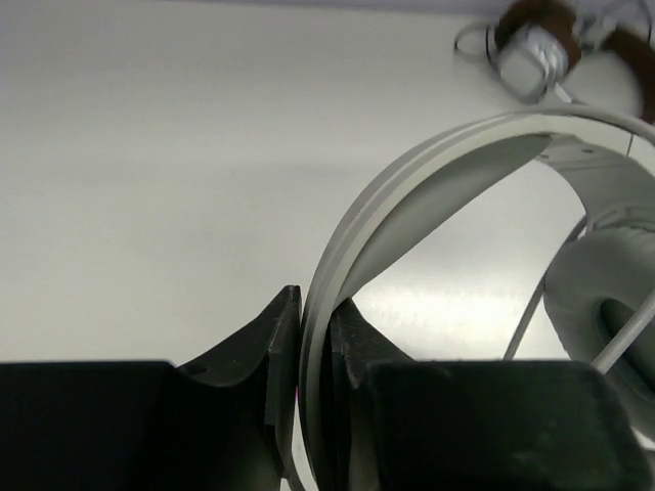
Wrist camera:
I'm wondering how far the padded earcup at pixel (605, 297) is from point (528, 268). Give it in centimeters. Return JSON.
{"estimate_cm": 23.1}
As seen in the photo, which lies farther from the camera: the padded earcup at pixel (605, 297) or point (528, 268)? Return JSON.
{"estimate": "point (528, 268)"}
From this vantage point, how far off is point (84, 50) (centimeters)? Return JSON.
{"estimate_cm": 47.3}
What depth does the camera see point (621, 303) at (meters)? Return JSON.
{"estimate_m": 0.159}
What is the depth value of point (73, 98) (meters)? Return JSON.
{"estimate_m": 0.447}
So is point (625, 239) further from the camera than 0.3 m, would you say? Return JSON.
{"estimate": false}
